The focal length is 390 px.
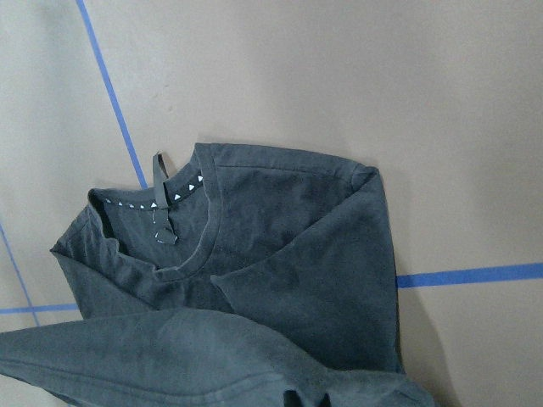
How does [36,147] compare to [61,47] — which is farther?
[36,147]

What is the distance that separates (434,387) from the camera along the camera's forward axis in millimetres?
287

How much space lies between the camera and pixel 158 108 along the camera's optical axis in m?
0.38

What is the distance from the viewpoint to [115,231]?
457 millimetres

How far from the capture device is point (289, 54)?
0.941 feet

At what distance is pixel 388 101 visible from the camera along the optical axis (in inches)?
10.10

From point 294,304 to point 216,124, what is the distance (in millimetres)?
168

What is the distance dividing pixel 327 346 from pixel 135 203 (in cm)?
24.8

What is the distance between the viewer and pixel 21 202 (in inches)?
22.76

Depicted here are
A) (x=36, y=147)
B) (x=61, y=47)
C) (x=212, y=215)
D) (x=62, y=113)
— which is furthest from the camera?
(x=36, y=147)

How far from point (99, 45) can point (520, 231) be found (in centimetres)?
40.4

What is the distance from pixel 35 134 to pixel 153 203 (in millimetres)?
233

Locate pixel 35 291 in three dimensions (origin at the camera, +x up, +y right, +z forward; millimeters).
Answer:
(-143, -381, 629)

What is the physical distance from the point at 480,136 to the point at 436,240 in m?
0.07

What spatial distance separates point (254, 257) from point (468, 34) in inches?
8.98

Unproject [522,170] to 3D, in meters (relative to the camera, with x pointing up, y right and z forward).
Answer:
(0.018, 0.143, 0.224)

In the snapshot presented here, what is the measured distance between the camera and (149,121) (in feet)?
1.26

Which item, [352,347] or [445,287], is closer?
[445,287]

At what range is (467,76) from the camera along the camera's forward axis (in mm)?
228

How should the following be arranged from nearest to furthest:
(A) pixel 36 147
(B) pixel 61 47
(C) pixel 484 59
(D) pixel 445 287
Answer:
1. (C) pixel 484 59
2. (D) pixel 445 287
3. (B) pixel 61 47
4. (A) pixel 36 147

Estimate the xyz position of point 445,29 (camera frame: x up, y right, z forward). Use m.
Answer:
(0.101, 0.101, 0.229)

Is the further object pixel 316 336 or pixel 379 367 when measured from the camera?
pixel 316 336

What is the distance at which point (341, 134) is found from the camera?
28.0 cm
